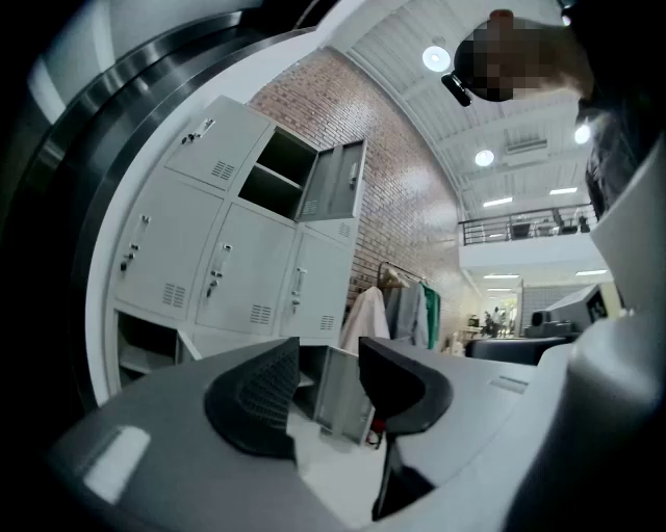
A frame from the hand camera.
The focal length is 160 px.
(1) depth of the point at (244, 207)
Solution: 0.489 m
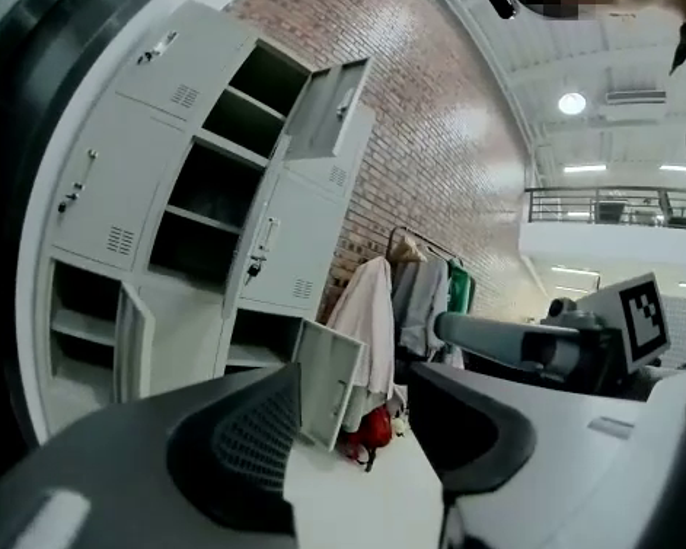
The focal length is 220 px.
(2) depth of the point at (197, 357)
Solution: 0.607 m
